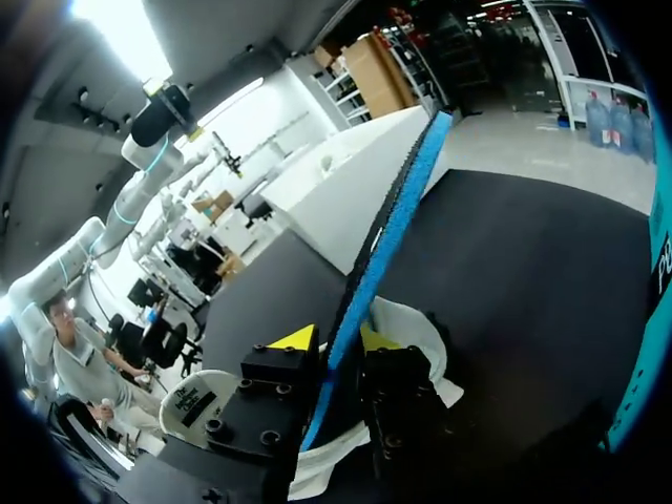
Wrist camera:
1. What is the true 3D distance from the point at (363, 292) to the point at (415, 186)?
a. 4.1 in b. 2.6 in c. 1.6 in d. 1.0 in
c. 1.6 in
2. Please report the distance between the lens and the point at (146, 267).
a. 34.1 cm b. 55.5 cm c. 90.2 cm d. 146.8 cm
d. 146.8 cm
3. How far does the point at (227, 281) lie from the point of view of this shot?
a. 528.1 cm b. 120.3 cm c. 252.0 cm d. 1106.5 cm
c. 252.0 cm
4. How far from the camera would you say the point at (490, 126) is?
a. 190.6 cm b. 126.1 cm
a. 190.6 cm
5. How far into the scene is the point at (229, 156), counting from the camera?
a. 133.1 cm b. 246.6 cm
a. 133.1 cm
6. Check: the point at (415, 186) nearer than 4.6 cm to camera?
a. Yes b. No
b. No
